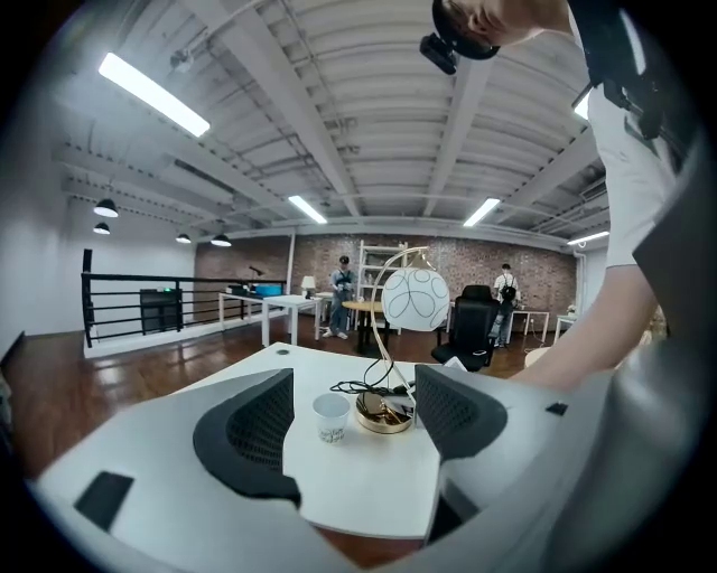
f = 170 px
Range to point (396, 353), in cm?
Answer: 261.6 cm
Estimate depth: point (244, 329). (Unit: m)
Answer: 3.030 m
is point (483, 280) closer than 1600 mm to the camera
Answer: no
